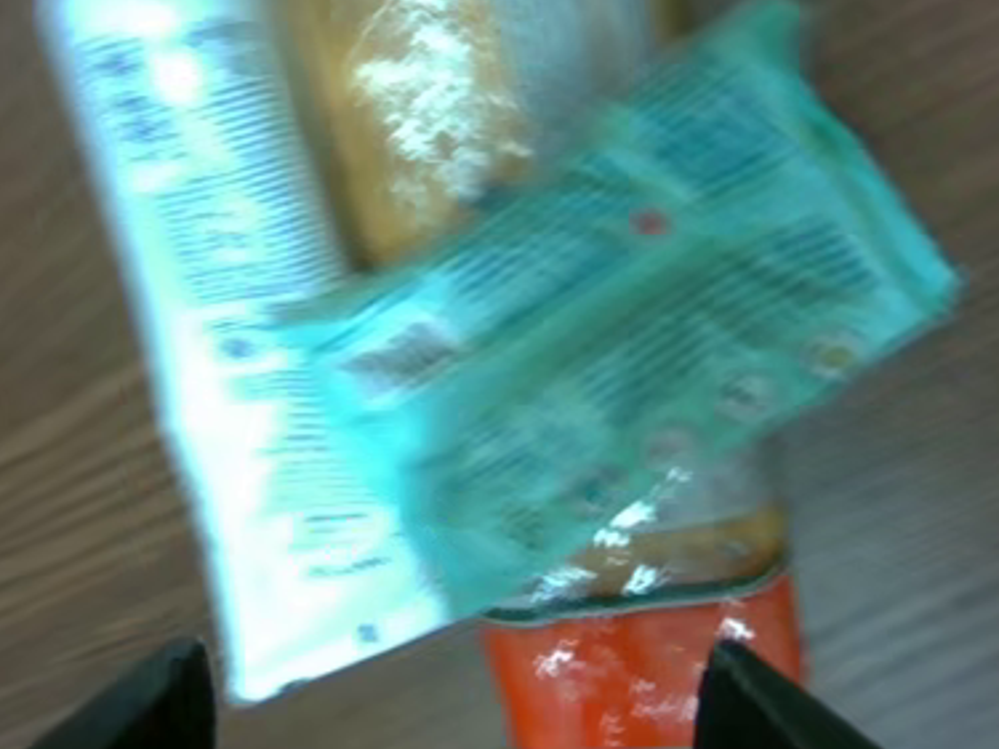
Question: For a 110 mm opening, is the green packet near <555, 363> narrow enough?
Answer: Yes.

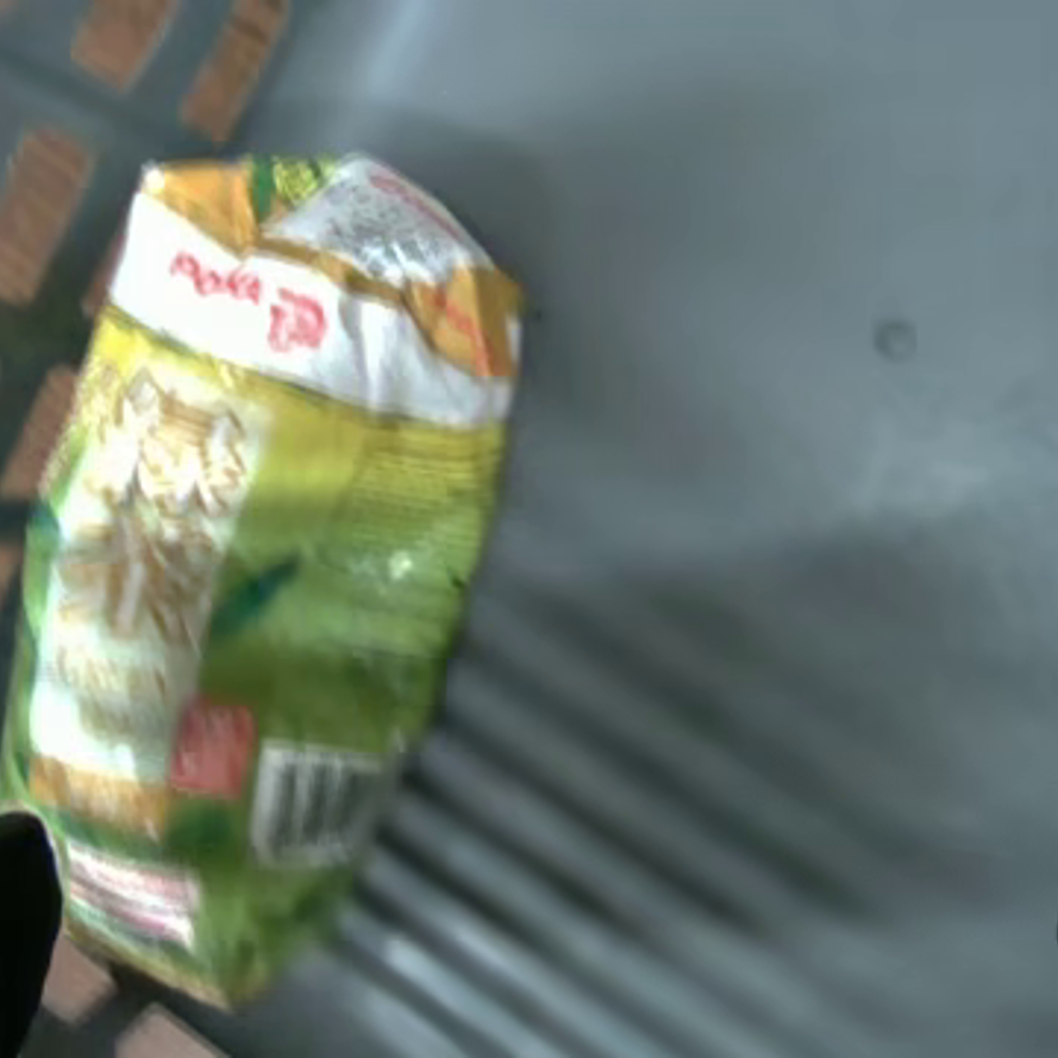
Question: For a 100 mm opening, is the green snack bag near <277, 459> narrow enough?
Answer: Yes.

